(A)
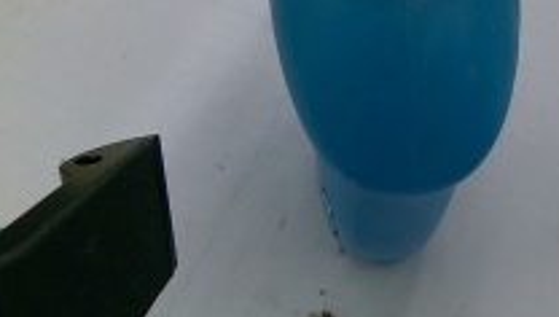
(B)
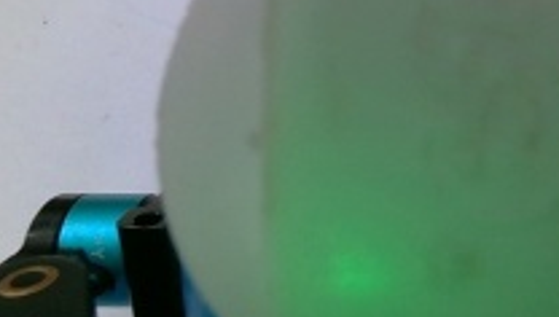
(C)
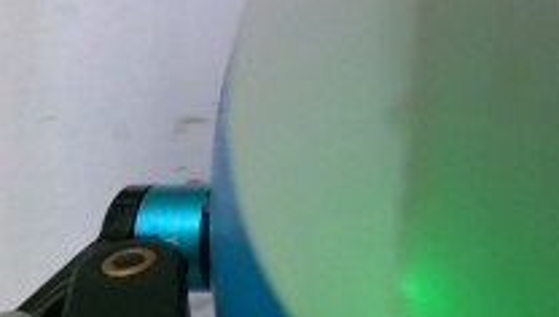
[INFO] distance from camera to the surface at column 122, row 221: 10.1 centimeters
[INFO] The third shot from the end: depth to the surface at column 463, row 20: 10.5 centimeters
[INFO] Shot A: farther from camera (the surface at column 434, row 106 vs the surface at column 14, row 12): the surface at column 14, row 12
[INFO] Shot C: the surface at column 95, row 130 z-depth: 31.5 centimeters
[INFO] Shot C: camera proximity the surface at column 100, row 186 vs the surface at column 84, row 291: the surface at column 84, row 291
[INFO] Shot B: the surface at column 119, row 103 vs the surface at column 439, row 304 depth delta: 18.8 centimeters
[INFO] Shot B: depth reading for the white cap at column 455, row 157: 5.9 centimeters
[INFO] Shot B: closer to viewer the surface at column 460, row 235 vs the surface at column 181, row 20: the surface at column 460, row 235
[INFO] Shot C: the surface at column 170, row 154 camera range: 30.4 centimeters
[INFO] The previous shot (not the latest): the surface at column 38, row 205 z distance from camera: 24.2 centimeters
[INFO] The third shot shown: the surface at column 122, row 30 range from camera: 32.6 centimeters
